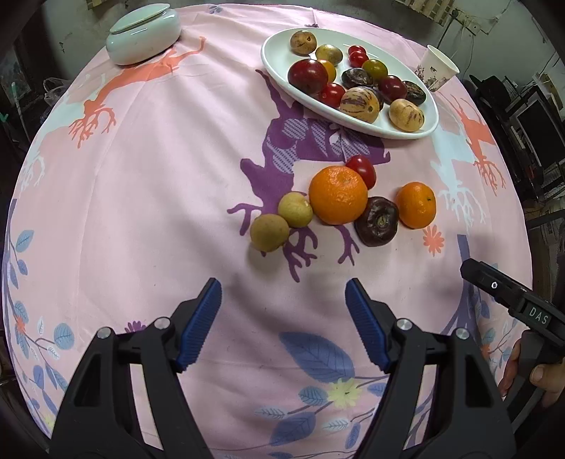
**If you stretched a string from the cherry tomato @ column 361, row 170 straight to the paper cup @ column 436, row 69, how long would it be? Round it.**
11 inches

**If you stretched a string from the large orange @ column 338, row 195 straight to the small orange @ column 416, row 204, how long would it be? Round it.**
3 inches

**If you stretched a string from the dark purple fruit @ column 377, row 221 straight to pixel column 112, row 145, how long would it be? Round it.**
11 inches

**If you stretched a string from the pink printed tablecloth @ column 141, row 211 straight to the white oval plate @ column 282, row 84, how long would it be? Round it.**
7 inches

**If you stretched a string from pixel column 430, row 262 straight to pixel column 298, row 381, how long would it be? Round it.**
7 inches

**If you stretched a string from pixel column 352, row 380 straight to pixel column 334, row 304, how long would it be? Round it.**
3 inches

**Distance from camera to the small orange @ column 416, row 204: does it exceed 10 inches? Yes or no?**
No

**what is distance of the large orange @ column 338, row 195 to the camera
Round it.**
6 inches

